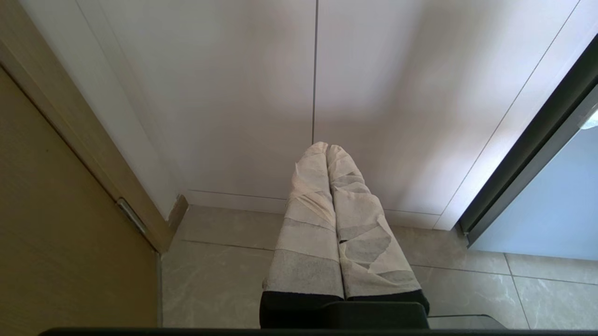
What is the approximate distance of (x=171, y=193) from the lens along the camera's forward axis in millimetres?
1087

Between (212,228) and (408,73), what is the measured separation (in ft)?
2.758

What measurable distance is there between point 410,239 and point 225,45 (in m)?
0.892

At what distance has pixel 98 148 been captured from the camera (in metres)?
0.698

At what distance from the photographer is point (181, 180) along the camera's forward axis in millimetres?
1082

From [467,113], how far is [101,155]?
86.1cm

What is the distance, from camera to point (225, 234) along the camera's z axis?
1.128 metres

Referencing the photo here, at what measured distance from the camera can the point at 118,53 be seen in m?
0.715

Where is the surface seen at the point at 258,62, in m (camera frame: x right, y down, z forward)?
(-0.081, -0.243, 0.701)

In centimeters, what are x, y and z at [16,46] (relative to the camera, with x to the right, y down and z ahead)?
(-43.6, -19.3, 49.7)

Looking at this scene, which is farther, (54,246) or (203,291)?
(203,291)

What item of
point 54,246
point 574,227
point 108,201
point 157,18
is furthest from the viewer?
point 574,227

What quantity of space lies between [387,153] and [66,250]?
2.518ft

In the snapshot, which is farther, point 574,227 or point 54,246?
point 574,227

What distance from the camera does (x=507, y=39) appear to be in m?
0.595

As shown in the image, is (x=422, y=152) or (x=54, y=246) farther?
(x=422, y=152)

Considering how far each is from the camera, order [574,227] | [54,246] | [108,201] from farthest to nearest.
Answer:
[574,227], [108,201], [54,246]

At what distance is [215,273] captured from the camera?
103.2 centimetres

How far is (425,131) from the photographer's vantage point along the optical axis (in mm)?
795

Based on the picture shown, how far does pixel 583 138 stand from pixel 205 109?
87.6 cm

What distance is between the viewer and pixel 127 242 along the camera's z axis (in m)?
0.825

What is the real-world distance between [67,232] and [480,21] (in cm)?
87.0

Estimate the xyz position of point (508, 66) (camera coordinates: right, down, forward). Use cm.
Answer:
(44.4, -21.5, 63.8)
